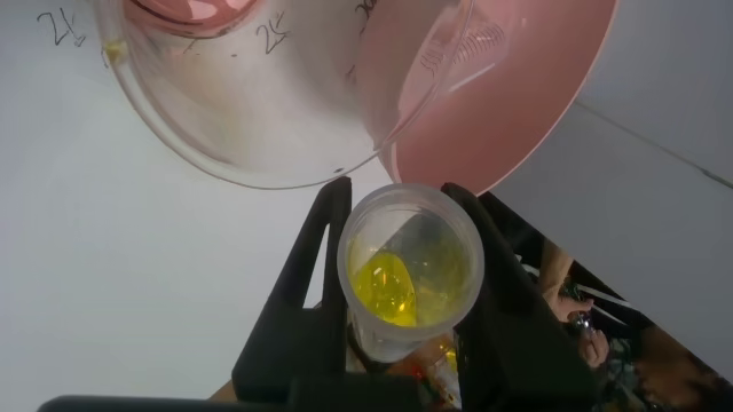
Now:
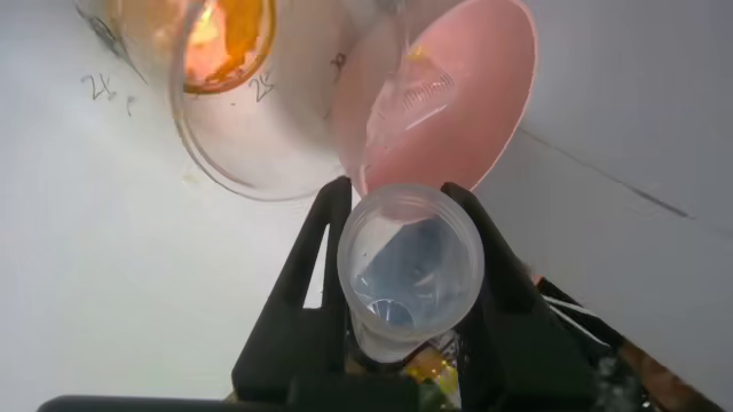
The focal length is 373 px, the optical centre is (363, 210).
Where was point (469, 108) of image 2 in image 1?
[521, 69]
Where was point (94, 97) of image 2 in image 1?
[57, 42]
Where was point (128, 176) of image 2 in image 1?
[111, 143]
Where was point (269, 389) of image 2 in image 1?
on the gripper
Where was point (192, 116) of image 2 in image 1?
[186, 70]
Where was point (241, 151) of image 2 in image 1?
[247, 115]
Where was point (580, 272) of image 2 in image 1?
[623, 260]
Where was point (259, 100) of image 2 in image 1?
[268, 52]
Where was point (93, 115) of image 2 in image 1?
[58, 64]
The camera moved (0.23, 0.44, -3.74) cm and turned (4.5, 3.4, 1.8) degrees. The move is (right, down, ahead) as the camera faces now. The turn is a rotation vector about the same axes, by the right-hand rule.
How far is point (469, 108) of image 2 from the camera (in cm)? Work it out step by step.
Same point in image 1: (521, 69)
Lens distortion: small
With the camera's turn undone = (521, 69) rotated by (-4.5, -3.4, -1.8) degrees = (488, 100)
Parallax in x = 488 − 469 = 19 px
Pixels from centre = 488 − 363 = 125 px
Depth = (focal length × move right − pixels from centre × move ahead) / parallax = (373 × 0.23 − 125 × (-3.74)) / 19 = (85.79 − (-467.5)) / 19 = 553.29 / 19 = 29.1 cm
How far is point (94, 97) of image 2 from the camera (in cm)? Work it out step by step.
Same point in image 1: (57, 42)
Lens distortion: small
With the camera's turn undone = (57, 42) rotated by (-4.5, -3.4, -1.8) degrees = (24, 79)
Parallax in x = 24 − 94 = -70 px
Pixels from centre = 24 − 363 = -339 px
Depth = (focal length × move right − pixels from centre × move ahead) / parallax = (373 × 0.23 − (-339) × (-3.74)) / (-70) = (85.79 − 1267.86) / (-70) = -1182.07 / (-70) = 16.9 cm
